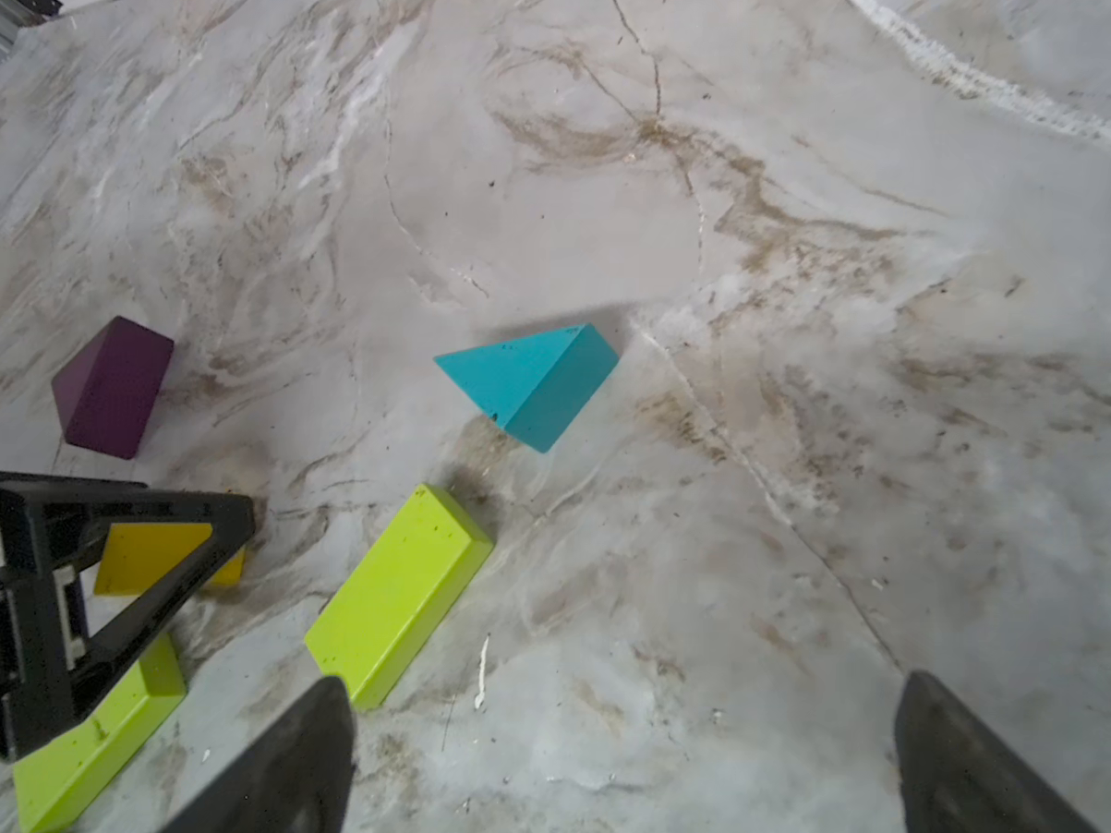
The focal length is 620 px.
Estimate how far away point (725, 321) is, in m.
0.209
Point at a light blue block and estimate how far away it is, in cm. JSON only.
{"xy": [531, 380], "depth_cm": 19.2}
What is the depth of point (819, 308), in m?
0.199
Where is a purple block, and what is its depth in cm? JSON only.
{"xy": [106, 384], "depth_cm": 28.0}
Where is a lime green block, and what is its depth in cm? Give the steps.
Pixel: (408, 580)
Opposite edges: (357, 568), (436, 627)
Size in pixels = sqrt((436 - 357)^2 + (627 - 568)^2) = 99 px
True size ≈ 3.2 cm
Distance = focal length * true size / size in pixels = 620 * 3.2 / 99 = 20.0 cm
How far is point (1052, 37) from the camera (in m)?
0.206
